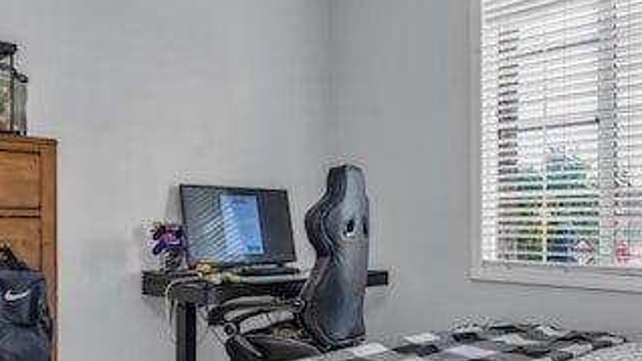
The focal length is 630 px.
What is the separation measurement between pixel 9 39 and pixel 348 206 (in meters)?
1.53

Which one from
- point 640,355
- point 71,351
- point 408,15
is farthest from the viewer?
point 408,15

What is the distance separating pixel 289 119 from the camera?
3.70m

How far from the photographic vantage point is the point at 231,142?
3403mm

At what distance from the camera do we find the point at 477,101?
315 centimetres

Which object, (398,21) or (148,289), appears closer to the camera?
(148,289)

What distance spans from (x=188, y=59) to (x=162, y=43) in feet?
0.51

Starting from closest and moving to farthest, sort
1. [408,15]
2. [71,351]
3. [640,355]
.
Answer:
[640,355] < [71,351] < [408,15]

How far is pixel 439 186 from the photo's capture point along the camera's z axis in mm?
3290

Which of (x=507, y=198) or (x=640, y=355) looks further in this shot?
(x=507, y=198)

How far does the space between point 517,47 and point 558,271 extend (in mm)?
1078

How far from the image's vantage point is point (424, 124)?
339cm

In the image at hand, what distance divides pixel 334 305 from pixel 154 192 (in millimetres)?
1162

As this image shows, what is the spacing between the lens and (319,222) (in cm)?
231

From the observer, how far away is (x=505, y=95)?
3080 mm

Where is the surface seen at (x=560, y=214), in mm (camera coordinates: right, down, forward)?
(1079, 157, 2819)

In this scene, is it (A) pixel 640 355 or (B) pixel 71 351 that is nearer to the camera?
(A) pixel 640 355

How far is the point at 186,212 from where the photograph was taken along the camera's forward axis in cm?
305

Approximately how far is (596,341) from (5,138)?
216 cm

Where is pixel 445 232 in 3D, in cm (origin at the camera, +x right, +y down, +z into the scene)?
(64, 27, 324)

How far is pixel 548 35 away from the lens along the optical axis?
2935mm

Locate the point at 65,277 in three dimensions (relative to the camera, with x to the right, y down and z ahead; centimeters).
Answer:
(-110, 42, 274)

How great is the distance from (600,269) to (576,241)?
0.54ft
